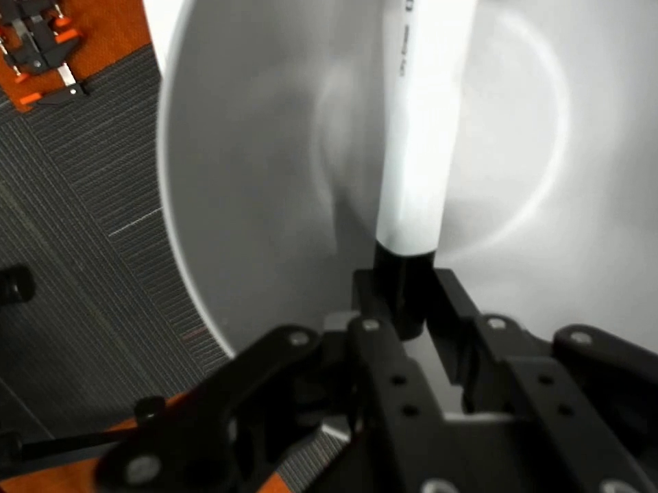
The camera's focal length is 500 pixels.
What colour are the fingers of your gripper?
Your gripper's fingers are black.

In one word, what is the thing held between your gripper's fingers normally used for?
Writing

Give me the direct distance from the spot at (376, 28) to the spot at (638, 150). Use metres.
0.096

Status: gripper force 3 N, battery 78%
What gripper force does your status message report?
The reported gripper force is 3 N.

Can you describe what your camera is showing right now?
My black gripper is holding a marker-like object over a large round container, with dark ribbed flooring and some orange surfaces off to the side.

